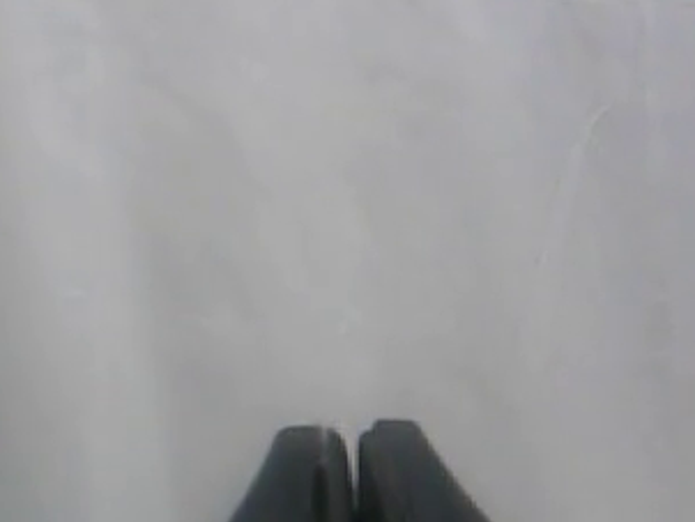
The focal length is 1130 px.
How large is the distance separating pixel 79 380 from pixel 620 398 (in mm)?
460

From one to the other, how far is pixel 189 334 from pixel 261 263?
77 mm

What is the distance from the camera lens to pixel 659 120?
1015mm

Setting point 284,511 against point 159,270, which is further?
point 159,270

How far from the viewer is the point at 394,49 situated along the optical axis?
0.911 metres

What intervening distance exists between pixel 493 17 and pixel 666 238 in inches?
9.81

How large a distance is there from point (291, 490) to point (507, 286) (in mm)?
844

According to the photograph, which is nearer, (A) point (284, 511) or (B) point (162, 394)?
(A) point (284, 511)

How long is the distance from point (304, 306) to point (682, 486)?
1.251 ft

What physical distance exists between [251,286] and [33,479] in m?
0.205

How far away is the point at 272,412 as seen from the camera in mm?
833

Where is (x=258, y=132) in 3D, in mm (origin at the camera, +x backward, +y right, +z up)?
(-854, -67, 98)

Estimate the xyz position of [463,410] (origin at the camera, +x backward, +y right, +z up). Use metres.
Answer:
(-0.902, 0.093, -0.119)

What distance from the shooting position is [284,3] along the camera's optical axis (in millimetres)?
875

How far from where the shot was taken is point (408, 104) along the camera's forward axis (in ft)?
2.988

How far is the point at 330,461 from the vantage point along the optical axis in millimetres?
105

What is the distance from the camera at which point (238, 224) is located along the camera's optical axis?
83.9 centimetres

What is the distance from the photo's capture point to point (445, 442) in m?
0.890

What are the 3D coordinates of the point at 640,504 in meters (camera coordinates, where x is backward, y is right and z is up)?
(-0.963, 0.248, -0.206)

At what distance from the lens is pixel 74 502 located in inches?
29.86

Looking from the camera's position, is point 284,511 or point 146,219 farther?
point 146,219
